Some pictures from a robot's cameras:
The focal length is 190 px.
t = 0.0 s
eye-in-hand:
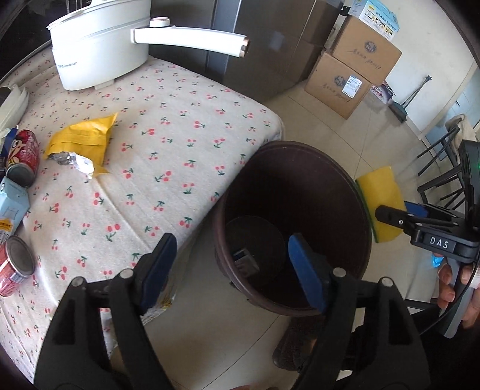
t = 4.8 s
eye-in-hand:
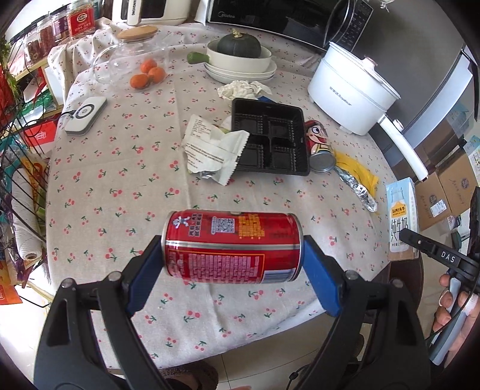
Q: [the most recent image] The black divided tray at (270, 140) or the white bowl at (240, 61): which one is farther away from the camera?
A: white bowl
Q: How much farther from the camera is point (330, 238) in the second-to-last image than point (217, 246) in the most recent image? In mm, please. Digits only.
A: 239
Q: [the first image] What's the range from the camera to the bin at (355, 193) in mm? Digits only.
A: 271
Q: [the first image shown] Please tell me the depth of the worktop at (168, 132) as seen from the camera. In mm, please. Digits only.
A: 214
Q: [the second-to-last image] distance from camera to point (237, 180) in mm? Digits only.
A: 248
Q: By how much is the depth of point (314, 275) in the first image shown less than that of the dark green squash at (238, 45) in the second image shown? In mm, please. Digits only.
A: 229
